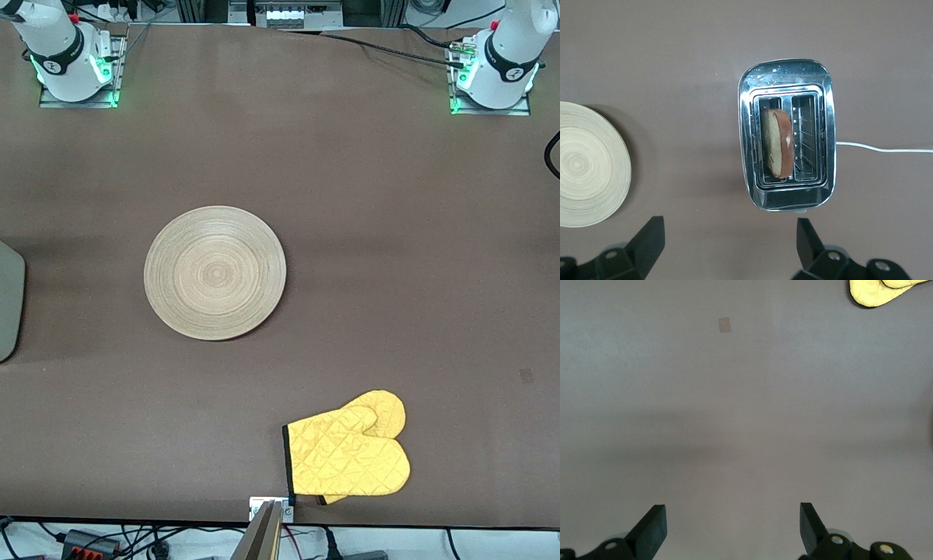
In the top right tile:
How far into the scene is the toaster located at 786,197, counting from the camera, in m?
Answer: The range from the camera to the toaster located at 786,197 is 0.376 m.
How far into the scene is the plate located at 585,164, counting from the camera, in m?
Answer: The range from the camera to the plate located at 585,164 is 0.552 m.
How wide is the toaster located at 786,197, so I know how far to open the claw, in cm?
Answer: The toaster located at 786,197 is roughly 15.3 cm across.
